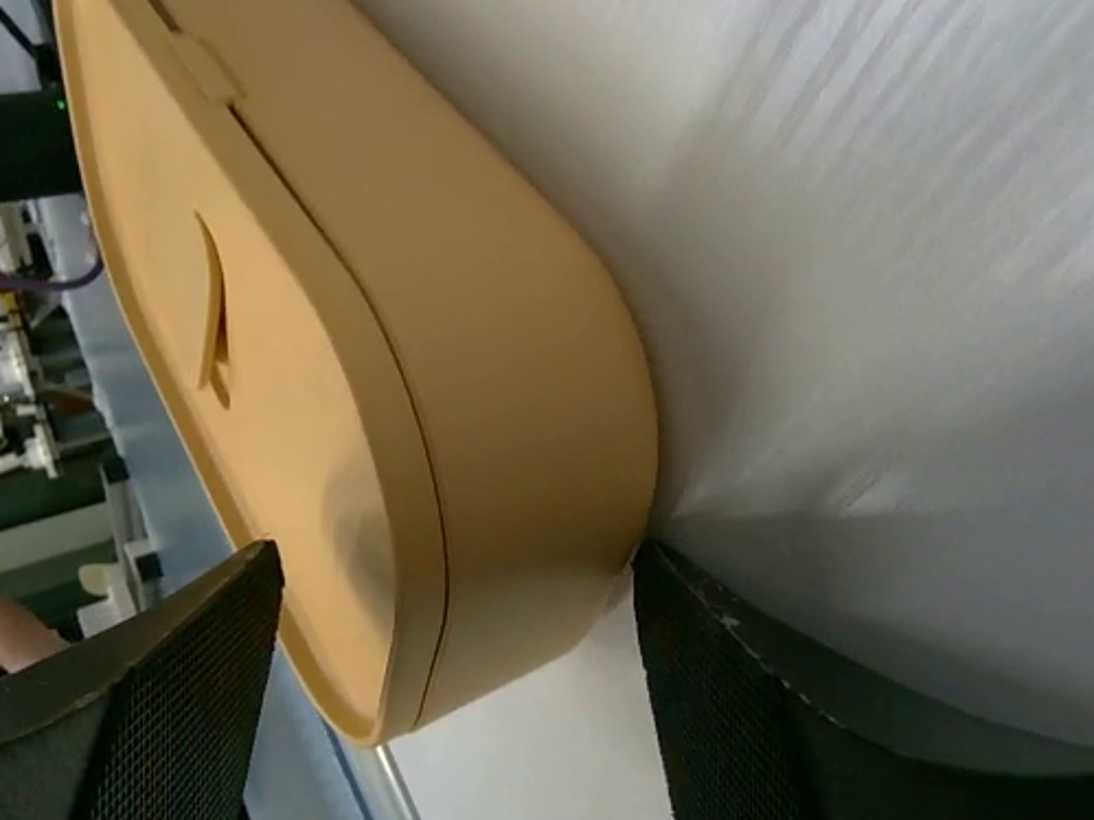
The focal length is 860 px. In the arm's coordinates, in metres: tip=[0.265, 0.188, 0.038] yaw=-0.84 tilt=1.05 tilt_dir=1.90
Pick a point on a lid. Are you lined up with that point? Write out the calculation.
Lid: pixel (257, 332)
Spot straight below the gripper: (451, 560)
Offset right in the picture ≈ -0.030 m
Offset up in the picture ≈ 0.037 m
Picture right, in the arm's axes = (cos(yaw), sin(yaw)) = (cos(-0.84), sin(-0.84)) = (0.667, -0.745)
Picture up, in the arm's axes = (-sin(yaw), cos(yaw)) = (0.745, 0.667)
Move = offset right × picture right + offset up × picture up = -0.030 × (0.667, -0.745) + 0.037 × (0.745, 0.667) = (0.008, 0.047) m
Target = tip + move = (0.265, 0.188) + (0.008, 0.047) = (0.273, 0.235) m
Length of the move = √(0.008² + 0.047²) = 0.048 m
Lined up (within 0.02 m)? 0.048 ≥ 0.02, so no
